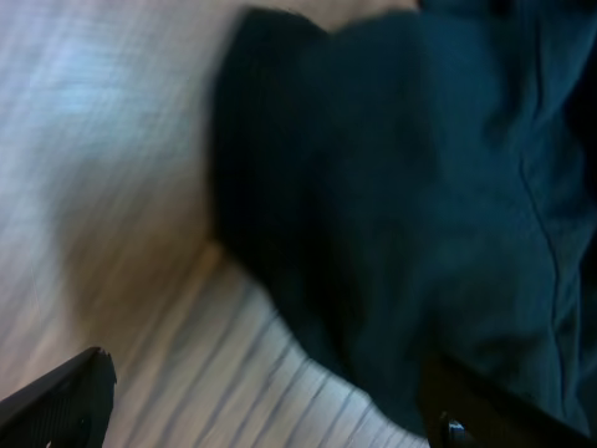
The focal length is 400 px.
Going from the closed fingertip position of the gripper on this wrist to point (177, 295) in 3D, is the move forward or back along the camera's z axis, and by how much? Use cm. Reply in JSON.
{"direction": "forward", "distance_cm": 2.9}

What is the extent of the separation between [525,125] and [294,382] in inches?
4.61

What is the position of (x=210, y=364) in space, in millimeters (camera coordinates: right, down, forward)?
(-29, 46, 131)

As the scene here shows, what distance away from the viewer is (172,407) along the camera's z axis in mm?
131

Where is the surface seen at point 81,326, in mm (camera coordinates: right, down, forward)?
(-67, 32, 118)

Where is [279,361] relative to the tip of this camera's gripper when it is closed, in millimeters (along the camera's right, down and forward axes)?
(1, 12, 42)

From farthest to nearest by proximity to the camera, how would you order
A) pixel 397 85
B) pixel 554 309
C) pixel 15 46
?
pixel 554 309, pixel 397 85, pixel 15 46

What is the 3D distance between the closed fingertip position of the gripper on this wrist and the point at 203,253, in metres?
0.04

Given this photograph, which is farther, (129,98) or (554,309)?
(554,309)

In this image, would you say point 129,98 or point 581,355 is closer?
point 129,98

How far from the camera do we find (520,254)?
14.8 cm

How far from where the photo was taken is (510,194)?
14.5cm

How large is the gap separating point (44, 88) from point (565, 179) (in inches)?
6.76

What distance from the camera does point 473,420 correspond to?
75 mm

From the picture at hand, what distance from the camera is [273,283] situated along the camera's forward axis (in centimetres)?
13.0

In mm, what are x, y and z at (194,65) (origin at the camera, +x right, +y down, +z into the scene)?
(-29, -44, 110)

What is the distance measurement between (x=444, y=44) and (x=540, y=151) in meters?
0.05

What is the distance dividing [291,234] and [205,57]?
58mm

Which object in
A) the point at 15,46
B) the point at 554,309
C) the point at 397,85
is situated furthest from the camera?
the point at 554,309

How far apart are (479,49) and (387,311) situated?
0.09 meters

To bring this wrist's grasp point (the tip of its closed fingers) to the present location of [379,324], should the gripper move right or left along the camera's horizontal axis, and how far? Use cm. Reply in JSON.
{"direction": "right", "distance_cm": 3.5}

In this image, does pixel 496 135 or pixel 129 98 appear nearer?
pixel 129 98

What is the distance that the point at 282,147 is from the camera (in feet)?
0.40

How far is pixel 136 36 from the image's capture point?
105mm

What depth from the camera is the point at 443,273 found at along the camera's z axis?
14.1 centimetres

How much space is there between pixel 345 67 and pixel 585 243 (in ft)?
0.36

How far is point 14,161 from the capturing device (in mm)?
104
